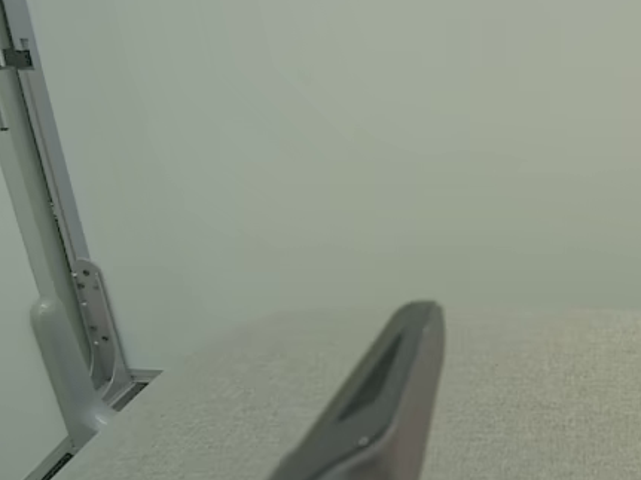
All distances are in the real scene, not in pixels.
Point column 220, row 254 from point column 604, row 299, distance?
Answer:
Approx. 48 centimetres.
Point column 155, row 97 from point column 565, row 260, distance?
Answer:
Approx. 50 centimetres.
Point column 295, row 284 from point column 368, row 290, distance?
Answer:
Approx. 9 centimetres.
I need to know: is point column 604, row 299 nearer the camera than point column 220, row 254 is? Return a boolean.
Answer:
True
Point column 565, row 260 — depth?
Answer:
Approx. 84 centimetres.
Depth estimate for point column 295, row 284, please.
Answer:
Approx. 97 centimetres.
